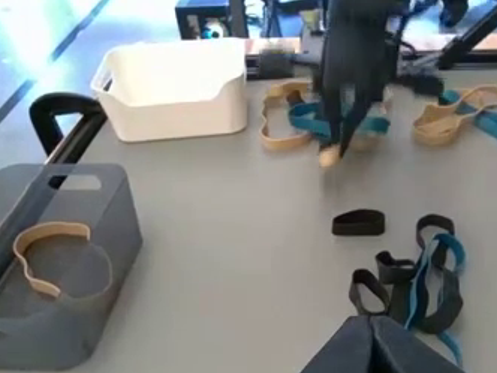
Query: After a vertical flip (top swapped with bottom), which half of the image would the white basket at (166, 86) be in, left or right?
Result: left
Query: Taking max over x of the image's centre point and the white basket at (166, 86), which would be picked, the centre or the object?
Result: the centre
